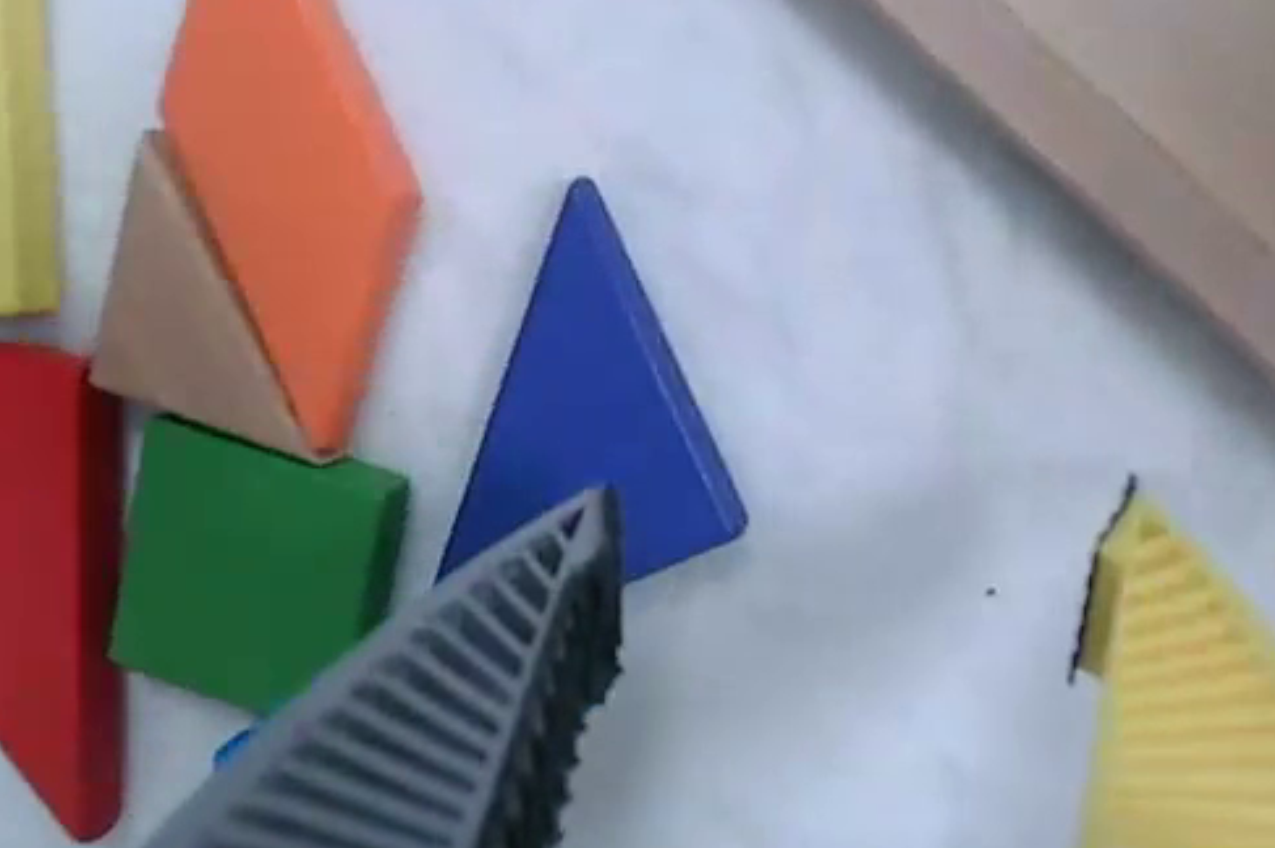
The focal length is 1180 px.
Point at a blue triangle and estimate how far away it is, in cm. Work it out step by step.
Position in the image: (595, 399)
Edges: (504, 376), (719, 450)
Apparent size = √((719 − 504)² + (450 − 376)²) = 227 px
Actual size ≈ 2.8 cm
Distance = focal length × actual size / apparent size = 1180 × 2.8 / 227 = 14.6 cm
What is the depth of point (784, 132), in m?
0.143
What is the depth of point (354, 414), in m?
0.156
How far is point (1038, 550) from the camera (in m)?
0.142
